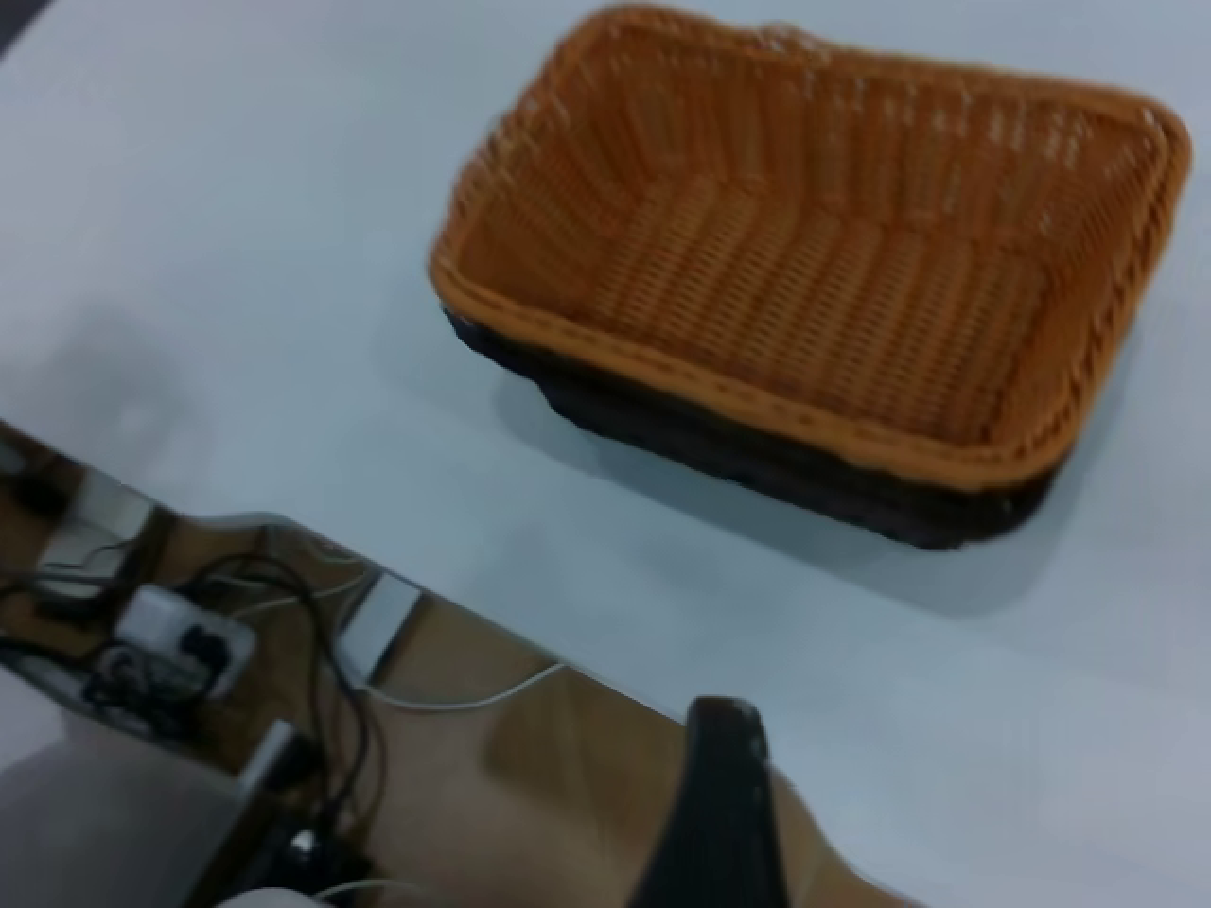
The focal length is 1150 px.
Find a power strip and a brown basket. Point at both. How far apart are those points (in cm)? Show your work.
Power strip: at (171, 653), depth ≈ 147.4 cm
Brown basket: at (814, 265), depth ≈ 59.2 cm
Offset across the image ≈ 73.7 cm
Depth offset = 147.4 - 59.2 = 88.2 cm
Straight-line distance = √(offset across the image² + depth offset²) = √(73.7² + 88.2²) = 114.9 cm
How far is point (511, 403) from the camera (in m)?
0.650
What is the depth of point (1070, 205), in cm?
53.6
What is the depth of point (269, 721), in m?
1.509
